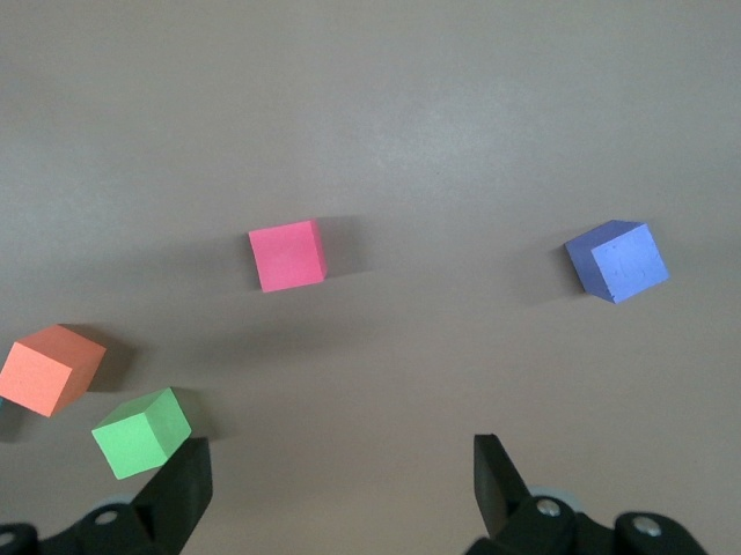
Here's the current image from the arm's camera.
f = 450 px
Considering the location of the green block at (145, 430), what displacement along the camera's left/right, up/down and forward/back would the purple cube at (616, 257) need to reach it? Measure in cm. Count right and up and forward as positive.
Answer:
[-46.3, -17.4, 1.7]
Hey, the gripper's getting a bit close to the orange block at (50, 369) — which way should it scoot sideways to line up?
Answer:
left
Seen in the photo, is the red block at (290, 253) positioned left or right of the purple cube at (616, 257)?
Answer:
left
do the fingertips undershoot the orange block at (50, 369) when the gripper goes 20 cm forward?
Answer:
Yes.
